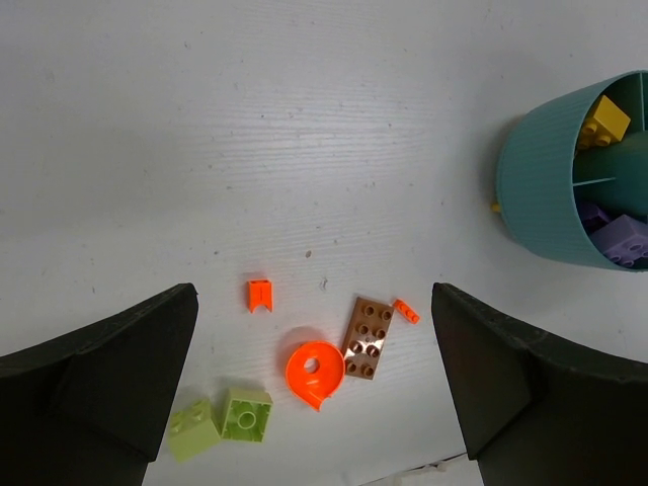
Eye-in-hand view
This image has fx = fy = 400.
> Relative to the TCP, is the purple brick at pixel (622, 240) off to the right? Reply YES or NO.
YES
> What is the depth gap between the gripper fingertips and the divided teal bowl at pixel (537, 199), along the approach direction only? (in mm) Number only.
136
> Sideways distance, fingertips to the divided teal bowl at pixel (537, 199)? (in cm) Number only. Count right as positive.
16.7
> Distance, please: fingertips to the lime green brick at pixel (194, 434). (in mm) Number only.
181
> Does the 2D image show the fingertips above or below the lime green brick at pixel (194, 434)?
above
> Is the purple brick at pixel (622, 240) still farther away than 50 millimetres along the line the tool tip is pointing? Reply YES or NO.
YES
